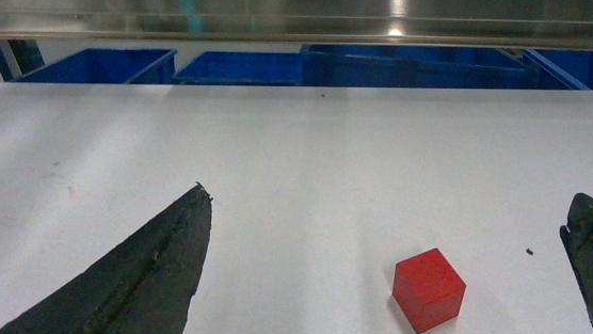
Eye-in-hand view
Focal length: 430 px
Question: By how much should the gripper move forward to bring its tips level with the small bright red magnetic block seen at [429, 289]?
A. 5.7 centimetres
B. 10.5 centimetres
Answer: B. 10.5 centimetres

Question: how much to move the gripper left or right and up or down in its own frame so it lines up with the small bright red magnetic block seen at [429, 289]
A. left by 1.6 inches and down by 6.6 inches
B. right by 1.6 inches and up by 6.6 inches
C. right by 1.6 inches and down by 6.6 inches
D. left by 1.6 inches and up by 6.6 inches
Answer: C. right by 1.6 inches and down by 6.6 inches

